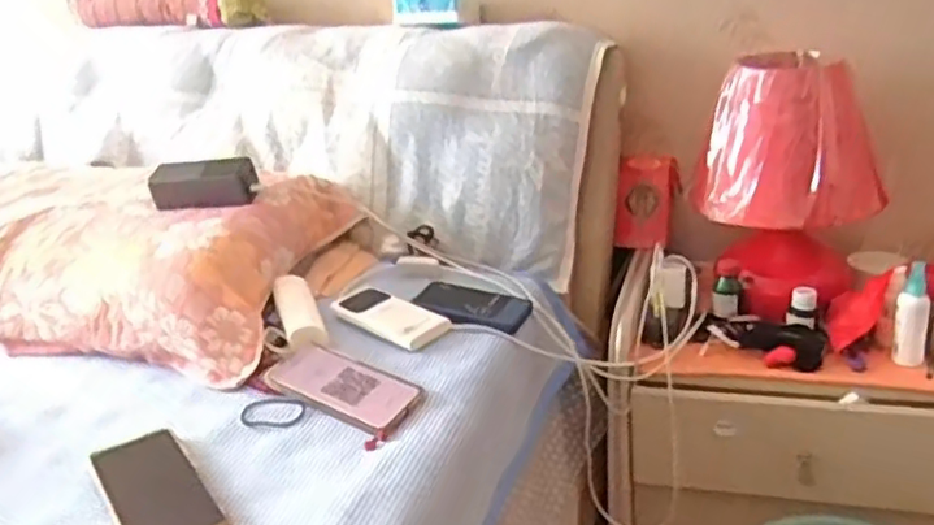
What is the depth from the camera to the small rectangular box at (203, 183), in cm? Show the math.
Edges: (148, 189), (258, 180)
Physical size across the view ≈ 14.8 cm
Apparent size = sqrt((258 - 148)^2 + (189 - 180)^2) = 110 px
Focal length ≈ 800 px
Depth = focal length * physical size / apparent size = 800 * 14.8 / 110 = 107.6 cm
